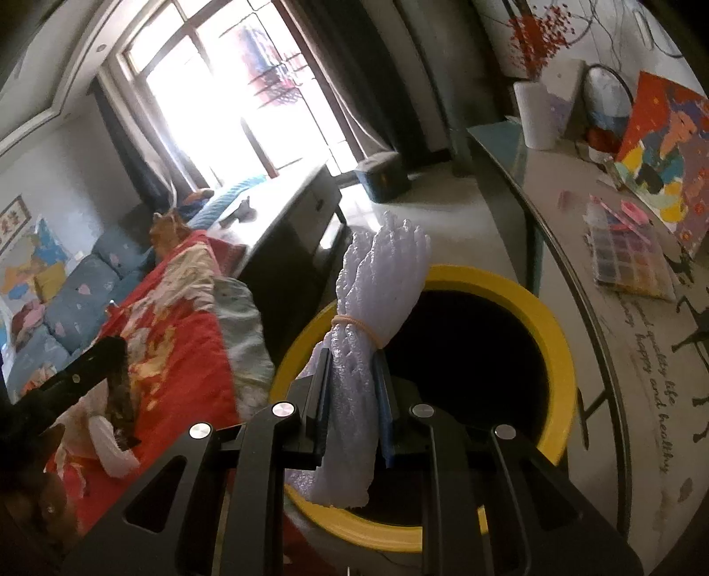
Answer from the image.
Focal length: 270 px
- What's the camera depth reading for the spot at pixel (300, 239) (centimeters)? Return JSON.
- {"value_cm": 109.8}
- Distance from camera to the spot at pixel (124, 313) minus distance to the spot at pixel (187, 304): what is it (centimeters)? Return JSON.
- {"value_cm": 17.6}
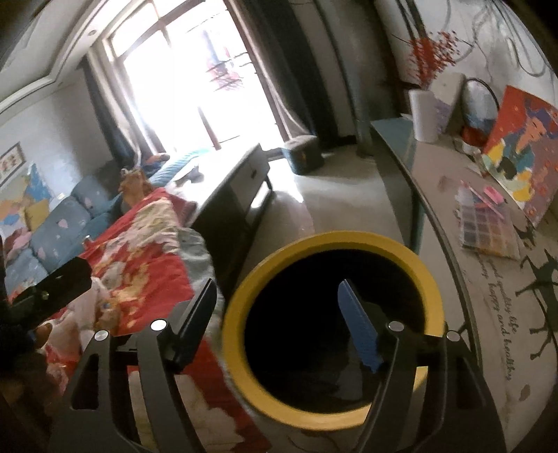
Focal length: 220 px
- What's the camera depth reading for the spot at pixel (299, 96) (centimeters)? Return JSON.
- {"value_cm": 151.2}
